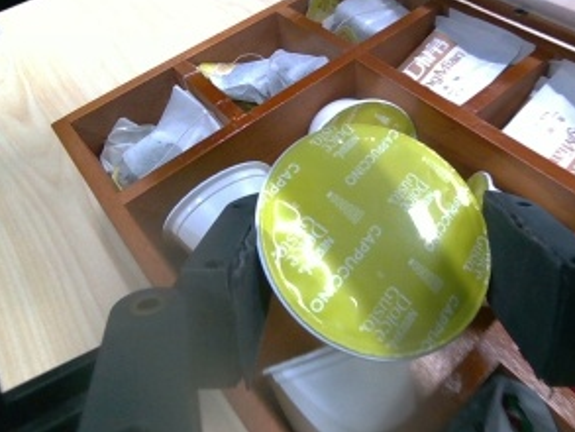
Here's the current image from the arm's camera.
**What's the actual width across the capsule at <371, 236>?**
0.047 metres

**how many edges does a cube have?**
twelve edges

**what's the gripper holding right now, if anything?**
it's holding a coffee capsule with a shiny yellow-green lid that says cappuccino.

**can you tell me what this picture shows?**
a dark gripper has a yellow-green cappuccino capsule over a brown wooden box with compartments holding more capsules, tea bags and paper packets, on a light wood table.

